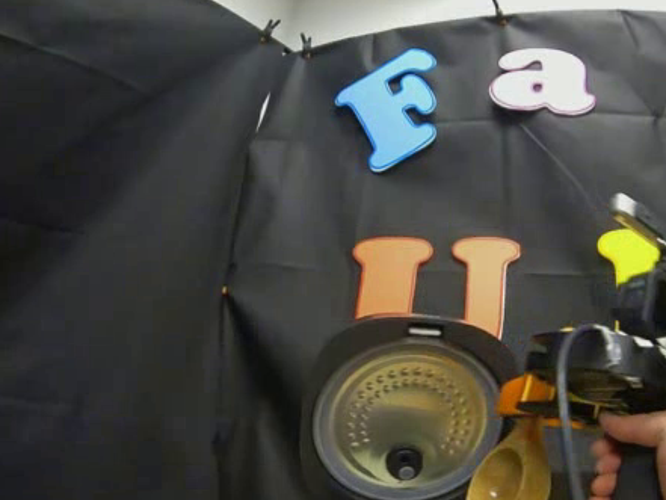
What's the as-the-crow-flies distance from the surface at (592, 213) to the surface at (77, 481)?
Roughly 106.9 centimeters.

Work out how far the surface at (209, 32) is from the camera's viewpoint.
Roughly 107.2 centimeters.

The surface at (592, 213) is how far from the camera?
Roughly 76.4 centimeters.

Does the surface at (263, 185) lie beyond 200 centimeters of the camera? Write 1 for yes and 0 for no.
0

